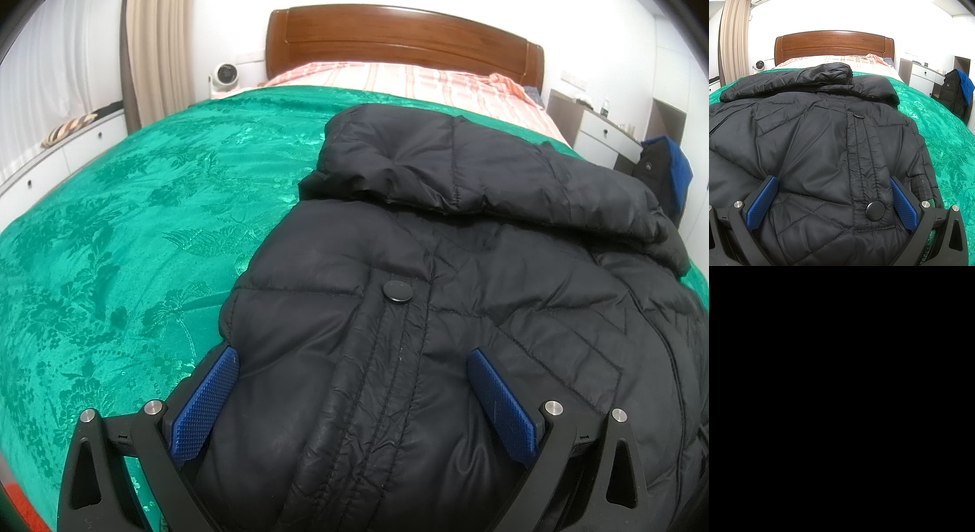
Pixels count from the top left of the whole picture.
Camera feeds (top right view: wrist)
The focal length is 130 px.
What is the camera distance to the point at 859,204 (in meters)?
0.073

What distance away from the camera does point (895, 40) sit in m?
1.404

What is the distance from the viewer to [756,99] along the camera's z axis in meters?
0.205

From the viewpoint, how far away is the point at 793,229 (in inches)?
2.23

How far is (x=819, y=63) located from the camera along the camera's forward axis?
51.32 inches

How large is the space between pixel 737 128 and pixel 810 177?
0.106 m

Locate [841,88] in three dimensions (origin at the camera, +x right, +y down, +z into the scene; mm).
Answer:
(0, -80, 215)

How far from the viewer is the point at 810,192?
79 mm

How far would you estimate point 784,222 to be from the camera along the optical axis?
0.061m

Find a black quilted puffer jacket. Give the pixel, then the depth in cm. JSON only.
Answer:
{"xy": [809, 131], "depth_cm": 11.3}

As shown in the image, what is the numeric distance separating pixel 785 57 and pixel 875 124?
212.9 cm

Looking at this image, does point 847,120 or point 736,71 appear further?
point 736,71

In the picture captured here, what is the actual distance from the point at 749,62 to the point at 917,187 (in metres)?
2.865

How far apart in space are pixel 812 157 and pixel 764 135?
0.057m

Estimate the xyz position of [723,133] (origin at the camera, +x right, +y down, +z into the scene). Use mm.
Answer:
(-137, -2, 98)

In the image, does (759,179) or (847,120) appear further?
(847,120)

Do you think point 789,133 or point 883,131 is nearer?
point 789,133

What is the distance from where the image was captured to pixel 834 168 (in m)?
0.090
